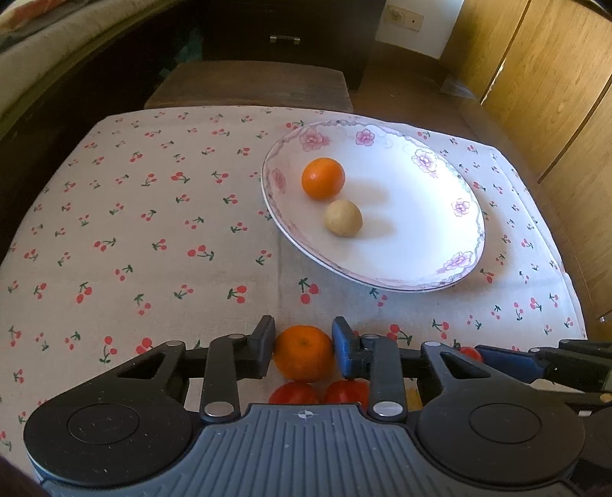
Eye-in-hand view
(1) Range to the spot at pixel (147,310)?
Solution: approx. 16.1 cm
(2) From where this photo was taken, how far away is the spot at pixel (521,141)?
Solution: approx. 64.5 cm
(3) From where this photo was taken, how far away is the spot at pixel (120,327)?
Solution: approx. 15.1 cm
(4) Which is the more distant of the spot at pixel (186,270) and the spot at pixel (481,75)?
Solution: the spot at pixel (481,75)
(5) What distance separates the spot at pixel (495,139) from the camera?
Solution: approx. 76.8 cm
